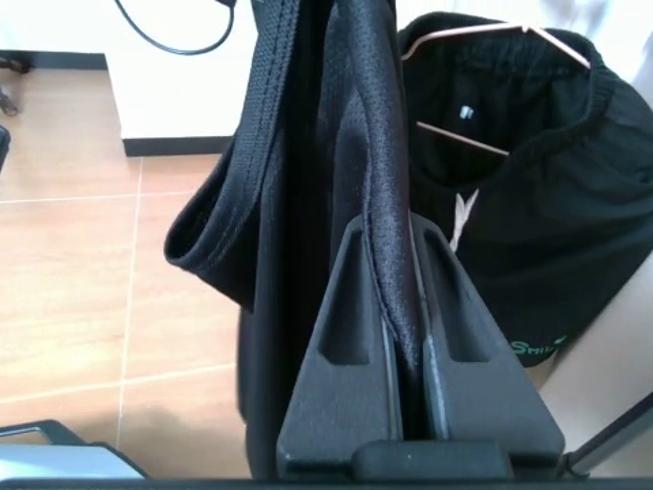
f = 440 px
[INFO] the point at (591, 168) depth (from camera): 1.4 feet.
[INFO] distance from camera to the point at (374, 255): 0.3 feet.
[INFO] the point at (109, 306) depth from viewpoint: 4.5 feet.
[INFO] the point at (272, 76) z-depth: 0.4 feet.
